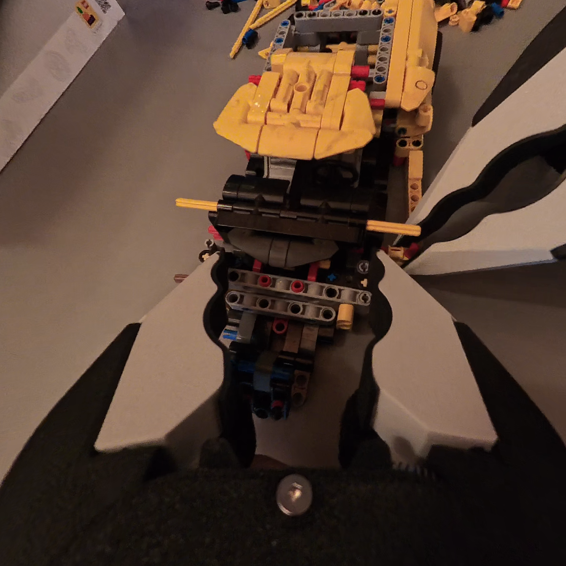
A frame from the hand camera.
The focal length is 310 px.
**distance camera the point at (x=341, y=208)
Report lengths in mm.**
139 mm.

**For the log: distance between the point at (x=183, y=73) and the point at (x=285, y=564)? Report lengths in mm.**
315 mm.

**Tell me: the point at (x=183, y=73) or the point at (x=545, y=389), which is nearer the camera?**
The point at (x=545, y=389).

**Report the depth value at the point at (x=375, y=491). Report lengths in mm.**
49 mm.

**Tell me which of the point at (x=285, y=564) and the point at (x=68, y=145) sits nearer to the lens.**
The point at (x=285, y=564).

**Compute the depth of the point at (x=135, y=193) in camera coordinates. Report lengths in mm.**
218 mm.

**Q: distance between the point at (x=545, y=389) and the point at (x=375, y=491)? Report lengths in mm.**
140 mm.

